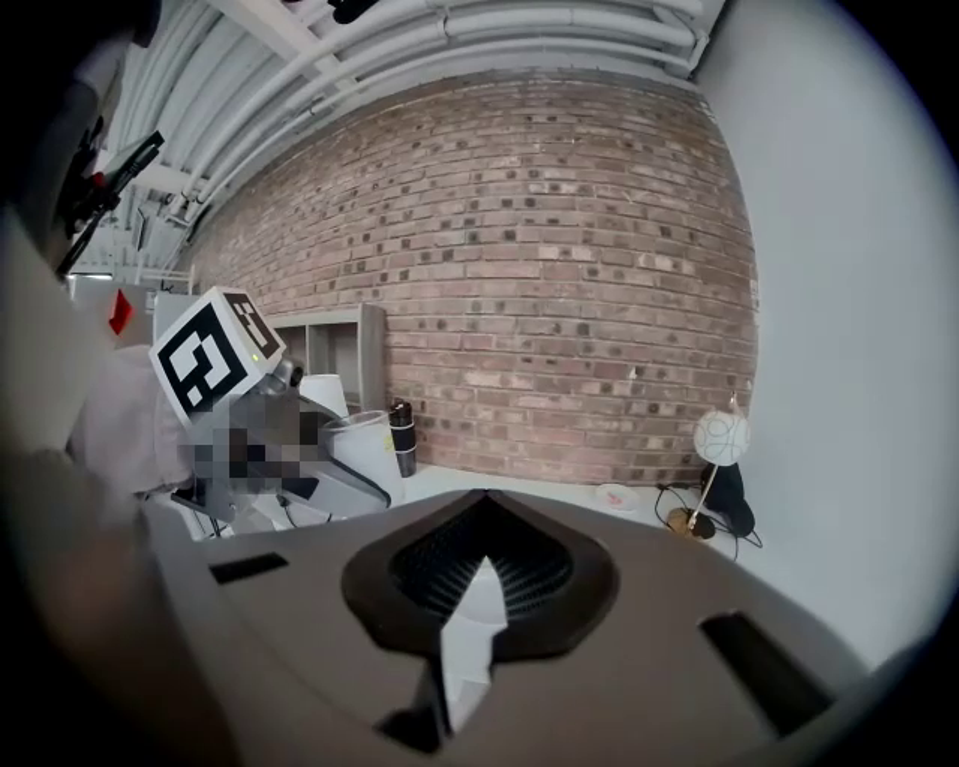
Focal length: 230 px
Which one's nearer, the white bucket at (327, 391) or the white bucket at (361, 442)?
The white bucket at (361, 442).
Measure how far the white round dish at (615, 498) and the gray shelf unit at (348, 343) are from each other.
107.5cm.
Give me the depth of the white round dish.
61.4cm.
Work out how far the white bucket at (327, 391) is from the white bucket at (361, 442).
51.5cm.
